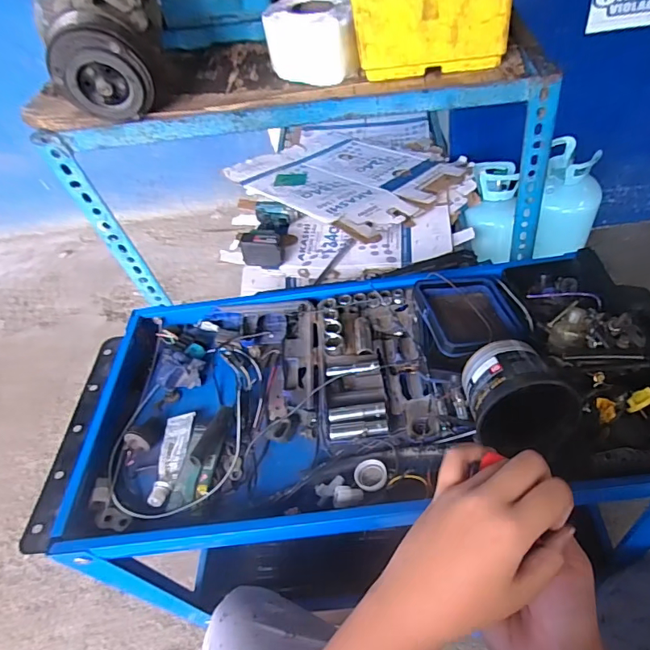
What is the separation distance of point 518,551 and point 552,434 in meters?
0.239

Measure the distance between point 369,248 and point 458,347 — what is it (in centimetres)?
89.6

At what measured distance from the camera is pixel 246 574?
727 millimetres

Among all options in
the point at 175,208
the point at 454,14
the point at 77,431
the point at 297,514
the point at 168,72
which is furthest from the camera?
the point at 175,208

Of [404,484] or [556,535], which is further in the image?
[404,484]

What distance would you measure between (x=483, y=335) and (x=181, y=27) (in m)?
0.582

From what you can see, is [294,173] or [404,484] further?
[294,173]

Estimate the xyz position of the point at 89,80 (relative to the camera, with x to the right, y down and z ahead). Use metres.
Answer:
(-0.232, -0.241, 0.559)

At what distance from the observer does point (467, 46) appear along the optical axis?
558 millimetres

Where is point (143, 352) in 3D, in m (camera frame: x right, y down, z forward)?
(-0.238, 0.044, 0.669)

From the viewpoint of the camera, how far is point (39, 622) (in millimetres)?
1168

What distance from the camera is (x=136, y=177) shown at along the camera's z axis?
90.41 inches

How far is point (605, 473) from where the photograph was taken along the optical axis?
404 mm

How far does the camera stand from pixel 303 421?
1.786 ft

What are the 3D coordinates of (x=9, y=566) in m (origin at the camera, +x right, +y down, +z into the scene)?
(-0.845, 0.666, 1.303)

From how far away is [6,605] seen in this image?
1.218 metres

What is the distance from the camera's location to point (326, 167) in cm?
161.2

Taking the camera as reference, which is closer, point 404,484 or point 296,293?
point 404,484

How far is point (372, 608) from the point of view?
262 mm

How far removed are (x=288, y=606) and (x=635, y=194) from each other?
5.672 ft

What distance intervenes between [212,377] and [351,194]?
95.1 centimetres

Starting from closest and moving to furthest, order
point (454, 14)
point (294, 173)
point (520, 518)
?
point (520, 518)
point (454, 14)
point (294, 173)

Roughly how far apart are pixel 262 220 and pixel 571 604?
132.6cm
